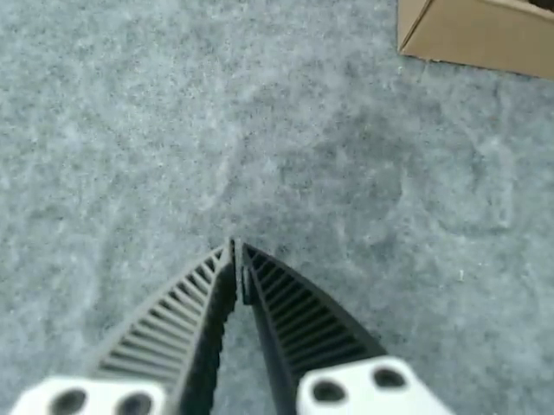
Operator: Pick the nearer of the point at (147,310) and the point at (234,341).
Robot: point at (147,310)
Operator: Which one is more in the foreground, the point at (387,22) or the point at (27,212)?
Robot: point at (27,212)
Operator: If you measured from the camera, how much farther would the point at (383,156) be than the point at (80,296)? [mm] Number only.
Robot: 21
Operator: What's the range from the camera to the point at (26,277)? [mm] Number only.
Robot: 137
